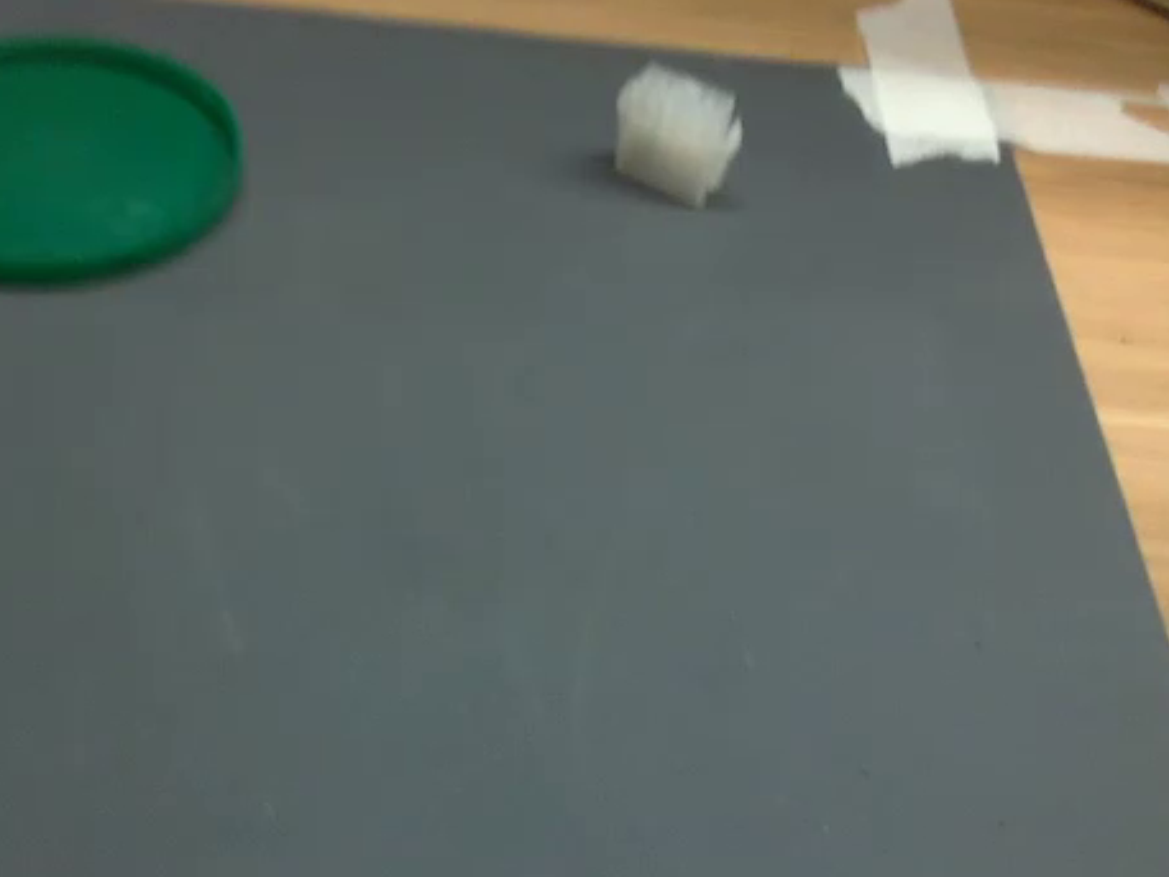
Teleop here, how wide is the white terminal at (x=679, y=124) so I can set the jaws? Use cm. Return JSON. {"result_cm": 3.2}
